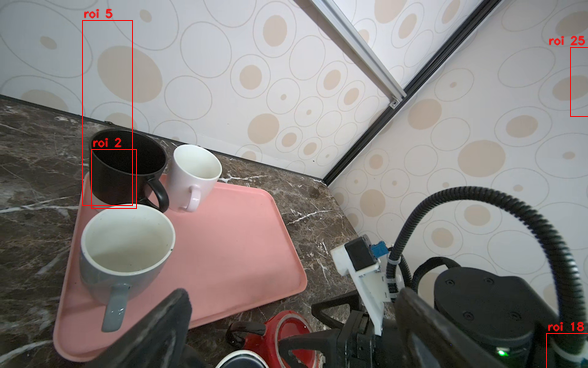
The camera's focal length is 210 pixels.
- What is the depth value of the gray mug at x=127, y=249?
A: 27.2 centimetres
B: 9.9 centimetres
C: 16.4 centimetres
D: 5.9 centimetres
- A
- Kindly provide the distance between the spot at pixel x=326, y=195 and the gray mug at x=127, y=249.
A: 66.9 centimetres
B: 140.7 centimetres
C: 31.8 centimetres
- A
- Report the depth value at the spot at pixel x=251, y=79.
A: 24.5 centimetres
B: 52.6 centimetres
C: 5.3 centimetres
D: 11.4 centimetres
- B
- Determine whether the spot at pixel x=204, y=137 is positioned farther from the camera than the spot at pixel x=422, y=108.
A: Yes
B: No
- B
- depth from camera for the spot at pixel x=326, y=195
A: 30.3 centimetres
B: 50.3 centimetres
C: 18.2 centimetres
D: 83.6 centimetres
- D
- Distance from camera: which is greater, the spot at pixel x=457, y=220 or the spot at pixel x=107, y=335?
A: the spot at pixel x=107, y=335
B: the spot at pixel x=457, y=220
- B
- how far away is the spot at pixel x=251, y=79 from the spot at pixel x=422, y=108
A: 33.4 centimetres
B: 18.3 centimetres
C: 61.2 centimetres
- C
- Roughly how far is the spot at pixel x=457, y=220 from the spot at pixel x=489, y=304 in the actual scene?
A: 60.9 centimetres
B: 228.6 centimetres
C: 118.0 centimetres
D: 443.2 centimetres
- A
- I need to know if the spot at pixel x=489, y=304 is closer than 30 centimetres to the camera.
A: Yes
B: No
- A
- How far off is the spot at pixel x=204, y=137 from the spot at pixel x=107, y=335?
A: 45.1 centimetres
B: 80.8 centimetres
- A
